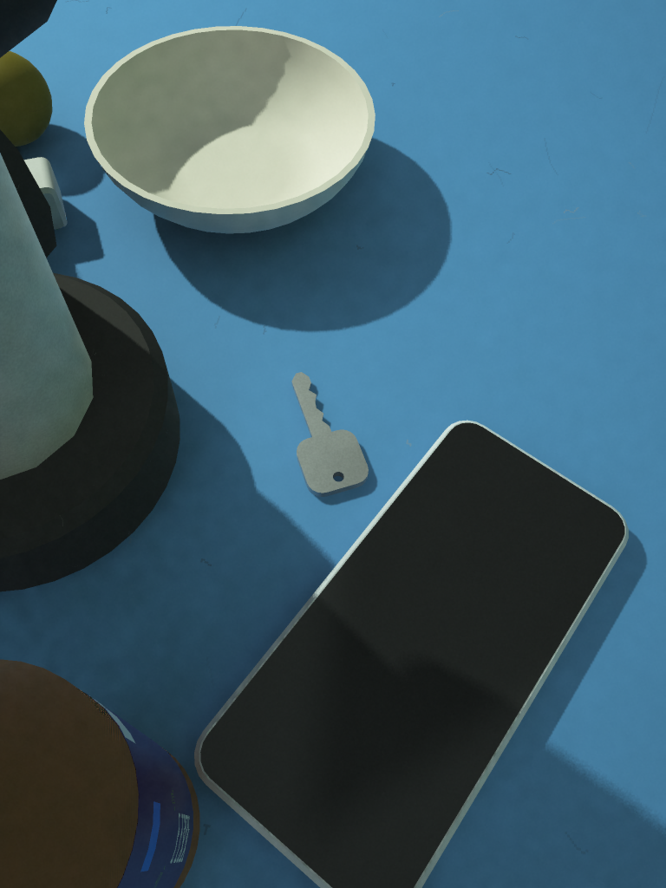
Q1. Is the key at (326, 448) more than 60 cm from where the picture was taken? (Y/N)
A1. N

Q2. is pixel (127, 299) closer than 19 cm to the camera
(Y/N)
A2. N

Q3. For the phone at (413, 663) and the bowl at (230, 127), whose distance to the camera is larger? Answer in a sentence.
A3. Ranking the phone at (413, 663) and the bowl at (230, 127) by depth, the farther comes out as the bowl.

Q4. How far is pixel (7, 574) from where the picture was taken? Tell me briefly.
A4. The camera is separated from pixel (7, 574) by 22.0 cm.

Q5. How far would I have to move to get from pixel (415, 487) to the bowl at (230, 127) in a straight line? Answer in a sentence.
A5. The real-world distance between pixel (415, 487) and the bowl at (230, 127) is approximately 20.7 cm.

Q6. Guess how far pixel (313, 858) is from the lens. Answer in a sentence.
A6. Seen from the camera, pixel (313, 858) lies at a depth of 19.5 cm.

